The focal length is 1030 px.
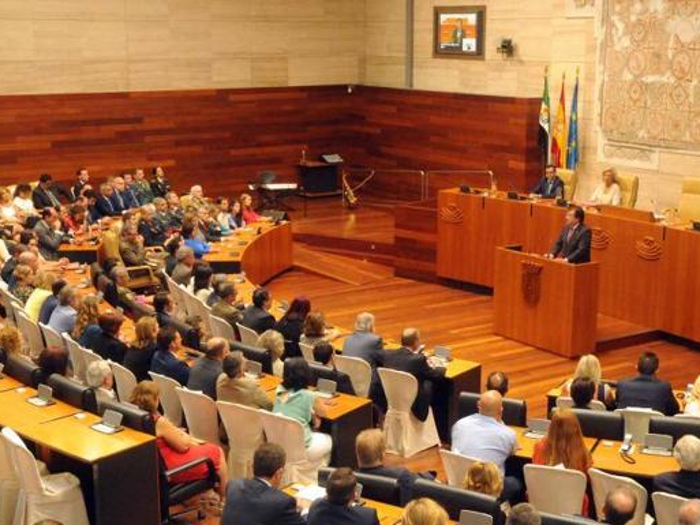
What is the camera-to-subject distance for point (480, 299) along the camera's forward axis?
14.0 m

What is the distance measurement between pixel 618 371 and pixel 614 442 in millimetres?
4129

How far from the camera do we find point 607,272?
41.6 feet

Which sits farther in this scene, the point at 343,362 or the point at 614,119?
the point at 614,119

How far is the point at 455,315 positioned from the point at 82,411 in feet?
22.7

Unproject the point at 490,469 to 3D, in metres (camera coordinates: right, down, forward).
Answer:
(0.78, 1.15, 5.75)

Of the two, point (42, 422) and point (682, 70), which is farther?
point (682, 70)

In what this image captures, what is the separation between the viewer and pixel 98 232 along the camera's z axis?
13929 millimetres

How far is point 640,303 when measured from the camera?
12275 mm

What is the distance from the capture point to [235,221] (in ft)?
51.7

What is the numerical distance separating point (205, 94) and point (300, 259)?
16.6 feet

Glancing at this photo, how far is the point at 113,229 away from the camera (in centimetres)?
1320

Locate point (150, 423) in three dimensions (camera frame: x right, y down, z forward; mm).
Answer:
(-1280, 1035, 6620)

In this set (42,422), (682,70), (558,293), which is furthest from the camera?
(682,70)

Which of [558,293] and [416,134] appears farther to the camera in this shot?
[416,134]

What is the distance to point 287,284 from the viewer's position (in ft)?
49.3

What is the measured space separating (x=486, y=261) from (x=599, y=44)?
4489 millimetres

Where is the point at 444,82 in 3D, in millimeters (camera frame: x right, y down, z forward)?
(1771, -3388, 19420)

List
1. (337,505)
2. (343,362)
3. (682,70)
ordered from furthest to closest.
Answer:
(682,70) → (343,362) → (337,505)

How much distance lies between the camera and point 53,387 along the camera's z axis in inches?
291

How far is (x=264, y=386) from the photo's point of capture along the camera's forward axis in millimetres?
8105

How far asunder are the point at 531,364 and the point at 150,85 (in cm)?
1053

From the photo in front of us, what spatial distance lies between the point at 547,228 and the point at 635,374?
115 inches
